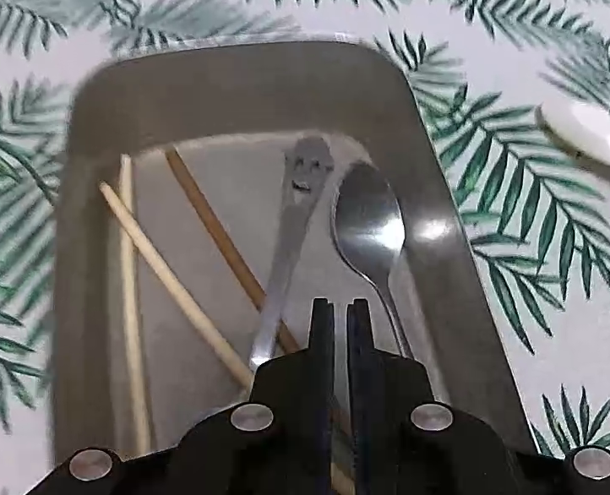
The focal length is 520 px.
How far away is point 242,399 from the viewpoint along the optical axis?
17.2 centimetres

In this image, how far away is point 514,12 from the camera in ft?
0.97

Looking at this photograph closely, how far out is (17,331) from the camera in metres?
0.18

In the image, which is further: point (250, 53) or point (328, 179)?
point (328, 179)

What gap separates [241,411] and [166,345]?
0.10m

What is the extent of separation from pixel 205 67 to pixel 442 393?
15.0 cm

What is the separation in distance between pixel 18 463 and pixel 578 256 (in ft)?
0.80

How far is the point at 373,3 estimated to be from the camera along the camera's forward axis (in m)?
0.29

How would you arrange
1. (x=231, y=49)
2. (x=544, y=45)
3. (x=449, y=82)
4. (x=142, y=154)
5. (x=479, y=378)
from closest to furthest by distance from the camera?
1. (x=479, y=378)
2. (x=231, y=49)
3. (x=142, y=154)
4. (x=449, y=82)
5. (x=544, y=45)

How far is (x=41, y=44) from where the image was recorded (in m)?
0.26

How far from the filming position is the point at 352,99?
20.8 centimetres

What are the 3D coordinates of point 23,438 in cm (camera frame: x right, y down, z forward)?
(-10.2, 7.2, 16.0)

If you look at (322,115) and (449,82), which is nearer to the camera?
(322,115)

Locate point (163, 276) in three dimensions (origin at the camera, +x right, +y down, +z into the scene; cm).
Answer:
(-5.2, 1.1, 18.8)

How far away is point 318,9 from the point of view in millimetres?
280

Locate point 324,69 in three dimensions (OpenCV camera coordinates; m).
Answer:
(0.007, -0.070, 0.196)

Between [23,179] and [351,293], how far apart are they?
0.508 ft

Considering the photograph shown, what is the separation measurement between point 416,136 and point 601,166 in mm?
128

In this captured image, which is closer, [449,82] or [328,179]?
[328,179]

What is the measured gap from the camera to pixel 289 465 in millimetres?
76

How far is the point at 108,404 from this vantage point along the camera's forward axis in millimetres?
164

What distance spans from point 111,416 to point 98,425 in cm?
1.2

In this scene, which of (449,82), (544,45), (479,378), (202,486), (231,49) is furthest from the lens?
(544,45)
